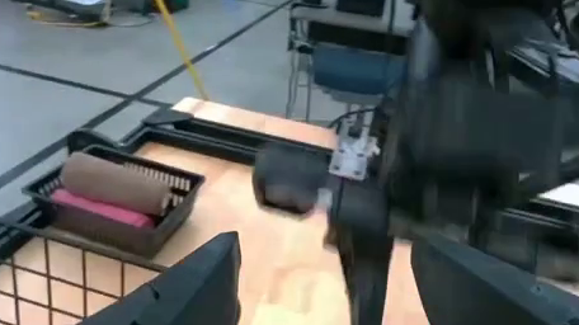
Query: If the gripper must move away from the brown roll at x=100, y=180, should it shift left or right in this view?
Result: right
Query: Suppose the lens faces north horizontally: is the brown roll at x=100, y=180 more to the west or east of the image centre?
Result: west
